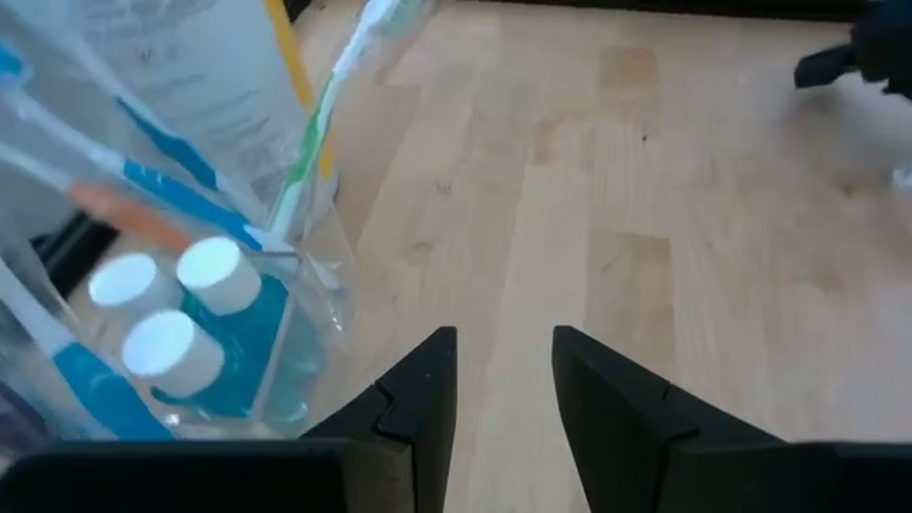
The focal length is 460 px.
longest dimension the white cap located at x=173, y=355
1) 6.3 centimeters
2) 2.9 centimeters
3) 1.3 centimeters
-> 2
